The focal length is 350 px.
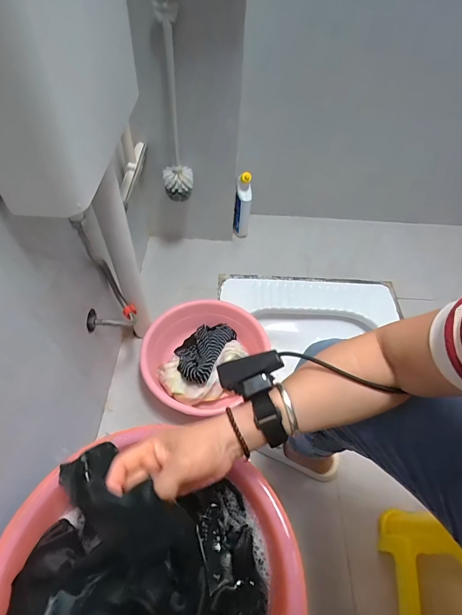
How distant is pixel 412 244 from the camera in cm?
134.0

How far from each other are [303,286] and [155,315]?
0.48 meters

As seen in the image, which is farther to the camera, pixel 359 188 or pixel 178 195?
pixel 359 188

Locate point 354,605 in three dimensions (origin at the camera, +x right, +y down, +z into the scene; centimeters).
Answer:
(22.9, 55.3, 64.3)

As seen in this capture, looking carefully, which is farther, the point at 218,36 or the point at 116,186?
the point at 218,36

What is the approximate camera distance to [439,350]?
0.29 m

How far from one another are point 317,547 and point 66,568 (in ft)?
1.64

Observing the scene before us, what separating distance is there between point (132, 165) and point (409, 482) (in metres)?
0.81

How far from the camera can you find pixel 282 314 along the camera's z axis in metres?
1.04

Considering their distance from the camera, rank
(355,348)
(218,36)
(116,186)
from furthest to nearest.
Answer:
(218,36), (116,186), (355,348)

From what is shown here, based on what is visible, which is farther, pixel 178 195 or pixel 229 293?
pixel 229 293

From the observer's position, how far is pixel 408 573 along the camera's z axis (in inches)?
22.94

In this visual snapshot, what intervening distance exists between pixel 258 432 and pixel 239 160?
0.87m

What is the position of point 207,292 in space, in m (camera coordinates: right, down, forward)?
(-0.075, -0.047, 1.084)

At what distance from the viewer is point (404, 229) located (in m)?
1.29

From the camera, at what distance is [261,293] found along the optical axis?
3.541ft

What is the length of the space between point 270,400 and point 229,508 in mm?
212

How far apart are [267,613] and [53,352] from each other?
46.7 centimetres

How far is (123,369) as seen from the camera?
2.872 feet

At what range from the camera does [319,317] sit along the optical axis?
1.04 meters

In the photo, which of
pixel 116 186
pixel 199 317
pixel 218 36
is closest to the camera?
pixel 116 186

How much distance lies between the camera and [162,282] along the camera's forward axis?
3.498 ft

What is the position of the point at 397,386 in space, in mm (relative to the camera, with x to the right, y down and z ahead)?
(169, 81, 351)
